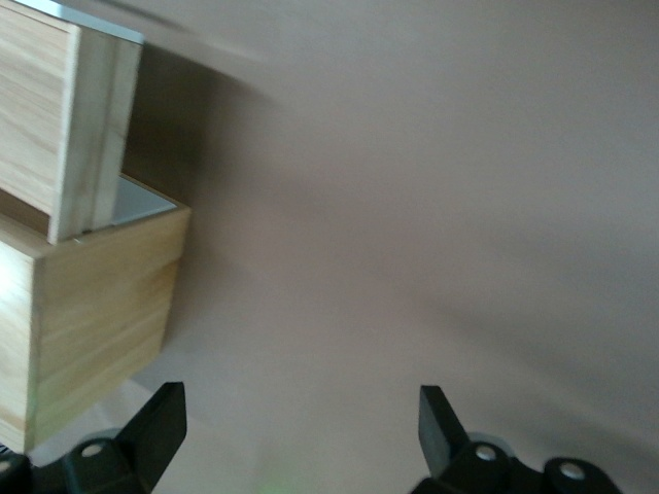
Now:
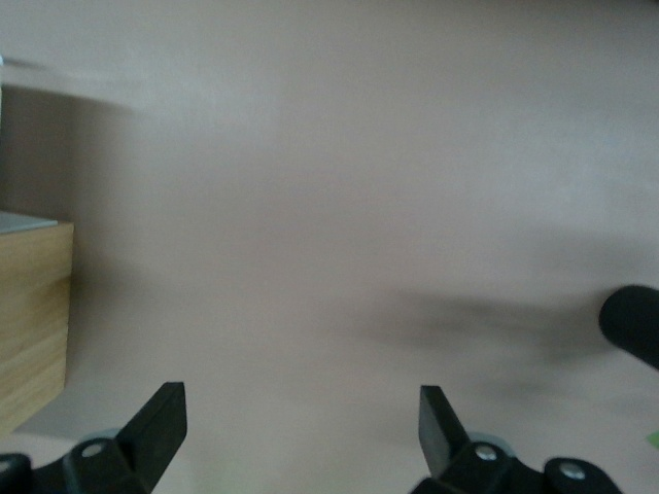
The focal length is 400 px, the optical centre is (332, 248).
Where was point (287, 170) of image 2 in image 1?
[439, 216]
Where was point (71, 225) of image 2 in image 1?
[188, 210]
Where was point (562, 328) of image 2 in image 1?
out of view
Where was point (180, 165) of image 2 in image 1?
[312, 176]
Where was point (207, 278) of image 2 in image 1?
[312, 305]
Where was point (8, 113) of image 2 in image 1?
[148, 77]
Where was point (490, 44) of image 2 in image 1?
out of view
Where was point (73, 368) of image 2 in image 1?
[170, 340]
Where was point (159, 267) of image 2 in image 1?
[265, 277]
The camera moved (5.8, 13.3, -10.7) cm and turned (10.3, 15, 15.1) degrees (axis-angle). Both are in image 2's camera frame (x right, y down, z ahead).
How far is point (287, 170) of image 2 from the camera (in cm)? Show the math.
In image 1: (439, 216)
Lens distortion: small
With the camera's turn undone = (439, 216) rotated by (-10.3, -15, -15.1) degrees = (330, 275)
Parallax in y = 275 - 170 = 105 px
Pixels from centre = 275 - 248 = 27 px
Depth = (focal length × move down - pixels from centre × move ahead) / parallax = (400 × 13.3 - 27 × (-10.7)) / 105 = (5320 - (-288.9)) / 105 = 5608.9 / 105 = 53.4 cm
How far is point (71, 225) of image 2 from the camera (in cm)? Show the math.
In image 1: (188, 210)
Lens distortion: small
With the camera's turn undone = (188, 210) rotated by (-10.3, -15, -15.1) degrees = (57, 342)
Parallax in y = 342 - 225 = 117 px
Pixels from centre = 342 - 248 = 94 px
Depth = (focal length × move down - pixels from centre × move ahead) / parallax = (400 × 13.3 - 94 × (-10.7)) / 117 = (5320 - (-1005.8)) / 117 = 6325.8 / 117 = 54.1 cm
